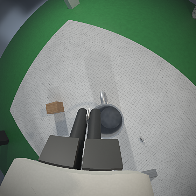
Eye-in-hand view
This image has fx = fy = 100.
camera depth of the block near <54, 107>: 11.5 inches
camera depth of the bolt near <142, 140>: 10.1 inches
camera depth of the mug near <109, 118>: 11.3 inches
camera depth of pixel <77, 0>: 61.7 inches
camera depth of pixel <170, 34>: 44.0 inches
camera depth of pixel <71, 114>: 12.6 inches
